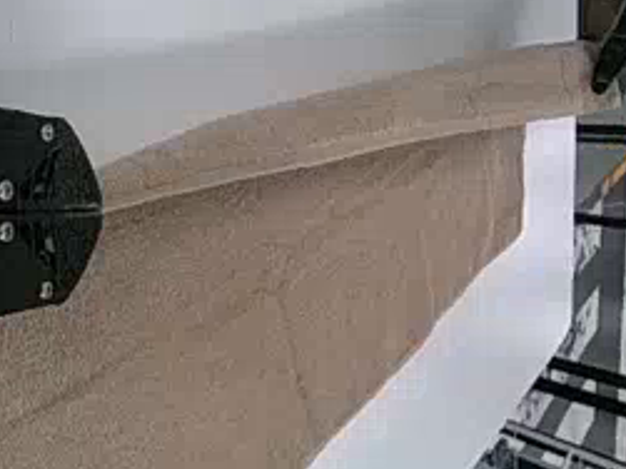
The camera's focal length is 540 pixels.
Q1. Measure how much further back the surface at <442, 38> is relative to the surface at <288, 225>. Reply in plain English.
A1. Around 12.6 cm, I think.

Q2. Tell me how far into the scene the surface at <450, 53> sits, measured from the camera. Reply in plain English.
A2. Its depth is about 50.7 cm.

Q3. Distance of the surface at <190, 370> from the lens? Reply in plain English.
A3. The camera is 32.1 cm from the surface at <190, 370>.

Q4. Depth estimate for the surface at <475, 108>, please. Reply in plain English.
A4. The depth is 44.2 cm.

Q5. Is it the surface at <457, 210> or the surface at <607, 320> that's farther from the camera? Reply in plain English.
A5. My answer is the surface at <607, 320>.

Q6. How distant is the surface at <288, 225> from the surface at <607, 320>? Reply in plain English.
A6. Looks like 541.7 cm.

